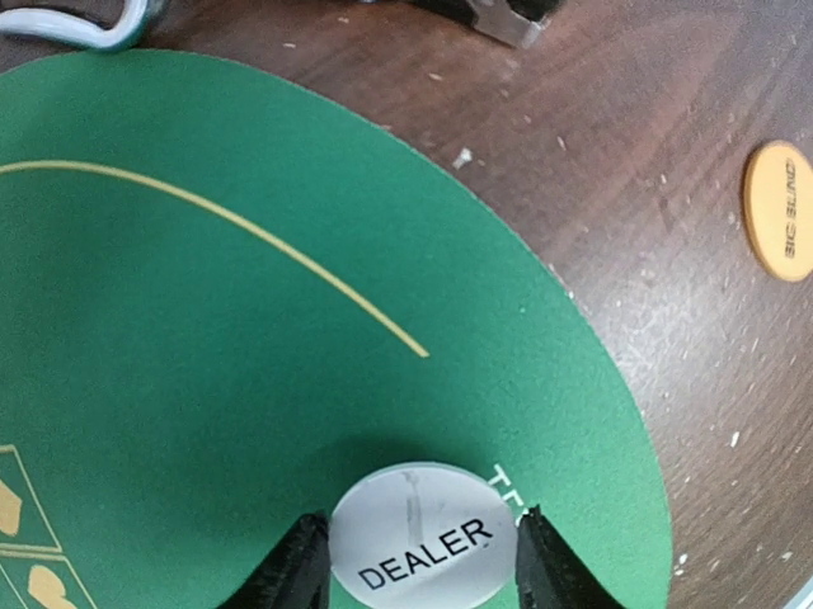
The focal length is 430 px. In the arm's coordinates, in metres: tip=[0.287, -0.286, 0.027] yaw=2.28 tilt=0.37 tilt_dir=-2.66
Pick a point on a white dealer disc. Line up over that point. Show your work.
White dealer disc: at (422, 533)
Spot straight below the gripper: (422, 535)
Error right in the image: about -0.001 m
Error up in the image: about 0.002 m
Image right, in the arm's axes = (cos(yaw), sin(yaw)) = (cos(2.28), sin(2.28)) = (-0.651, 0.759)
Image up, in the arm's axes = (-sin(yaw), cos(yaw)) = (-0.759, -0.651)
Move = error right * image right + error up * image up = -0.001 * (-0.651, 0.759) + 0.002 * (-0.759, -0.651) = (-0.001, -0.002) m
Goal = tip + move = (0.287, -0.286) + (-0.001, -0.002) = (0.286, -0.288) m
Length of the move = sqrt((-0.001)^2 + (-0.002)^2) = 0.002 m
Lined up already (within 0.02 m)? 0.002 < 0.02, so yes
